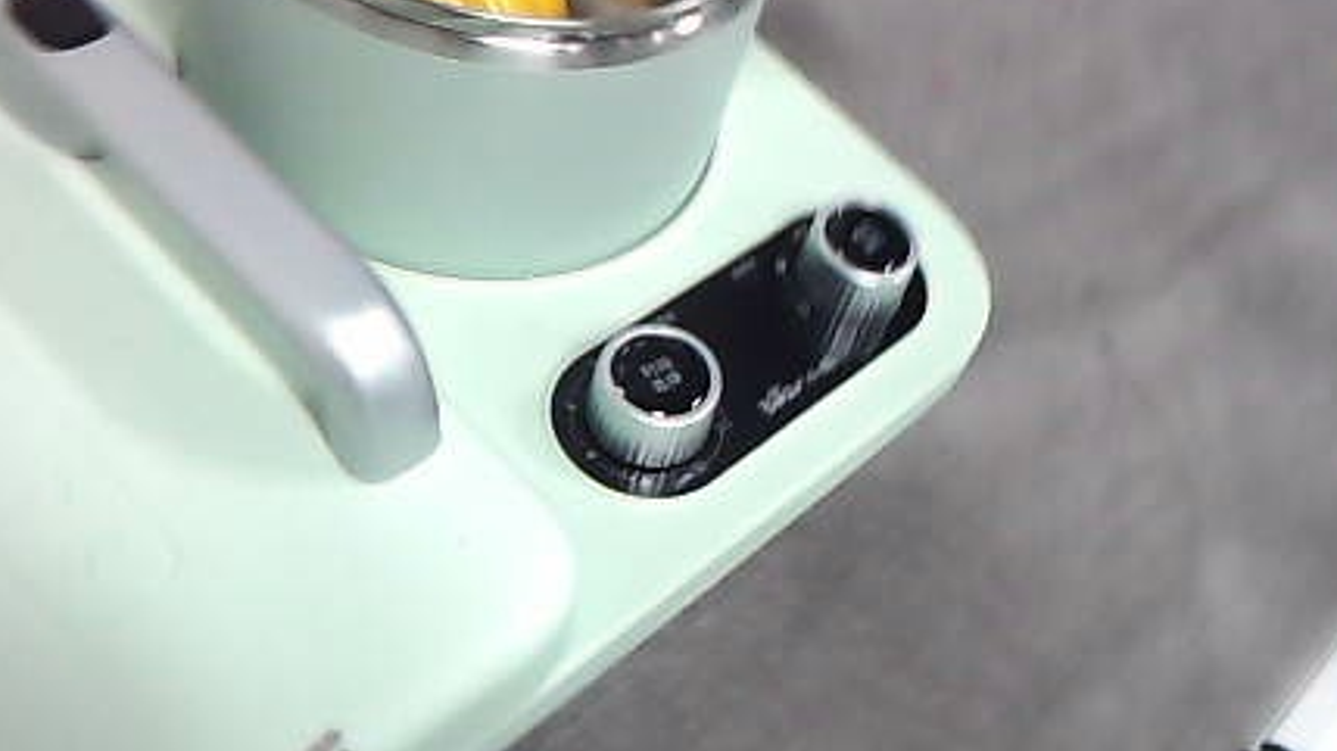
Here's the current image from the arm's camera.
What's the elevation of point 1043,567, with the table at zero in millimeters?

0mm.

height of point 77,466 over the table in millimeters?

89mm.

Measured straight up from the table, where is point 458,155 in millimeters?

105mm.

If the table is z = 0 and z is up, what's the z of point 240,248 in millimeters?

124mm.

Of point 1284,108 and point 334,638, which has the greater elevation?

Point 334,638.

